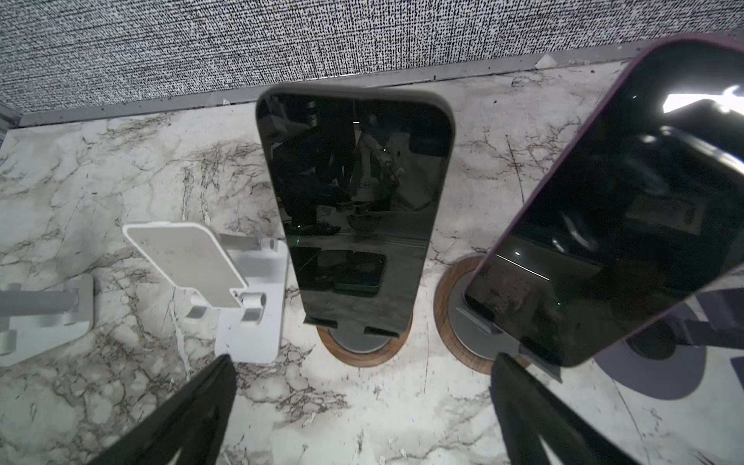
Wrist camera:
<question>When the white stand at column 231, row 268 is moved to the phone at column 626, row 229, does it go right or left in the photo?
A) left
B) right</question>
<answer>B</answer>
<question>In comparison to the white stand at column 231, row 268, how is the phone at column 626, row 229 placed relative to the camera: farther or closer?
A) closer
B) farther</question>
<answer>A</answer>
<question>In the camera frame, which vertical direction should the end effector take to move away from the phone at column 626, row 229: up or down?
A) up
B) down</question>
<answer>B</answer>
